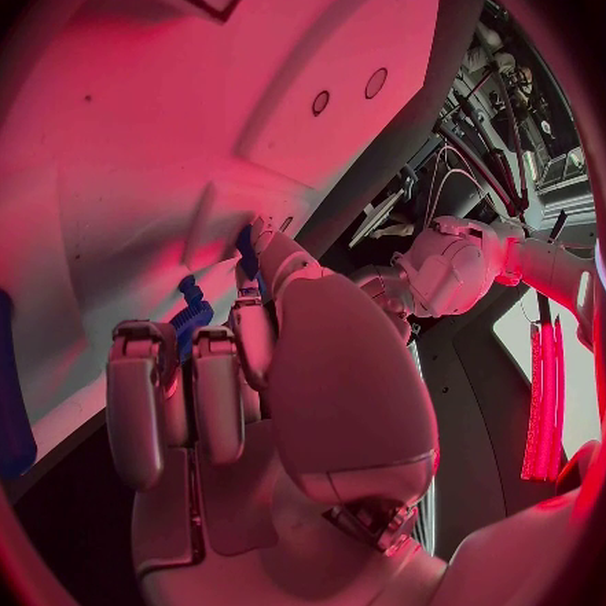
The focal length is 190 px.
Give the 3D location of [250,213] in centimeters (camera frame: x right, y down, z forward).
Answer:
(-3.5, -4.9, 11.7)

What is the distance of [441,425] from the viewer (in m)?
1.440

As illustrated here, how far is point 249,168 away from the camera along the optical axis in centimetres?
8.7

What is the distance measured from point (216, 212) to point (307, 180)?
0.083m

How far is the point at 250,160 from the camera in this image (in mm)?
83

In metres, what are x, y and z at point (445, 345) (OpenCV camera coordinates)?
(2.042, 0.464, 2.188)

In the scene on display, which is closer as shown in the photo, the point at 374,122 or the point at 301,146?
the point at 301,146

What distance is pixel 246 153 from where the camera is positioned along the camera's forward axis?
0.078 meters

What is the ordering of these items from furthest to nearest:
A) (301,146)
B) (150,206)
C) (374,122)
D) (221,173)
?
(374,122) → (301,146) → (221,173) → (150,206)

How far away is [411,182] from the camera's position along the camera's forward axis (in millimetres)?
1038

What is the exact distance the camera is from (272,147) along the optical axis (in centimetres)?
8.6

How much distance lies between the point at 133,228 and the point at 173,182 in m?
0.024

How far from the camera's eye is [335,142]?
0.401 feet

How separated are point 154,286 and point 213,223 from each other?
0.050 metres

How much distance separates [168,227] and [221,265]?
0.077m

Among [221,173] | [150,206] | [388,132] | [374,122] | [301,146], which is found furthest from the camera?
[388,132]

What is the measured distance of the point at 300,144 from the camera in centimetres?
9.8

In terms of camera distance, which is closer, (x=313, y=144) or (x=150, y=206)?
(x=150, y=206)

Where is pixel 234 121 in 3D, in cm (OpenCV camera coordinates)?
(-2.7, -6.0, 5.9)

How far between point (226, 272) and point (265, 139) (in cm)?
11.1

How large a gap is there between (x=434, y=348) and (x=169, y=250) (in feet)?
10.233

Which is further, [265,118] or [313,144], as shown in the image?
[313,144]

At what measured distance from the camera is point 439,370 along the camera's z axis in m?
2.001
